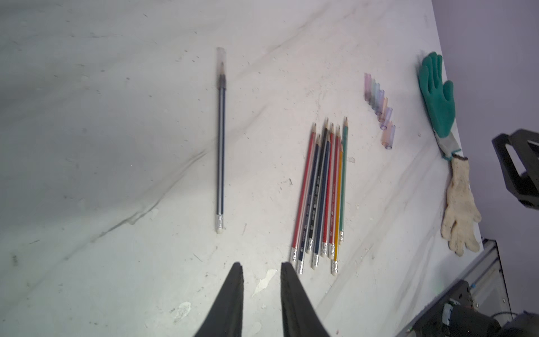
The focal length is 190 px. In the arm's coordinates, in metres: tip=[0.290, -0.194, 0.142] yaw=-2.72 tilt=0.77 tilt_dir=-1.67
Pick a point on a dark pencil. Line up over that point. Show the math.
Dark pencil: pixel (317, 146)
Where the gripper would land: (215, 235)
Gap right in the image ≈ 0.143 m
Gap up in the image ≈ 0.108 m
Image right, in the arm's axes = (cos(yaw), sin(yaw)) = (cos(-2.72), sin(-2.72)) = (-0.912, -0.409)
Image up, in the arm's axes = (-sin(yaw), cos(yaw)) = (0.409, -0.912)
Move = gap right × image right + gap up × image up = 0.143 × (-0.912, -0.409) + 0.108 × (0.409, -0.912) = (-0.086, -0.157) m
Goal = tip + move = (0.290, -0.194) + (-0.086, -0.157) = (0.204, -0.351) m
Length of the move = √((-0.086)² + (-0.157)²) = 0.179 m
Lined up before the move (within 0.02 m)? 0.179 ≥ 0.02, so no
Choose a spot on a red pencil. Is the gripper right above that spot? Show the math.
Red pencil: pixel (313, 130)
Where the gripper would land: (215, 235)
Gap right in the image ≈ 0.137 m
Gap up in the image ≈ 0.132 m
Image right, in the arm's axes = (cos(yaw), sin(yaw)) = (cos(-2.72), sin(-2.72)) = (-0.912, -0.409)
Image up, in the arm's axes = (-sin(yaw), cos(yaw)) = (0.409, -0.912)
Move = gap right × image right + gap up × image up = 0.137 × (-0.912, -0.409) + 0.132 × (0.409, -0.912) = (-0.071, -0.176) m
Goal = tip + move = (0.290, -0.194) + (-0.071, -0.176) = (0.219, -0.370) m
Length of the move = √((-0.071)² + (-0.176)²) = 0.190 m
Lined up (within 0.02 m)? 0.190 ≥ 0.02, so no
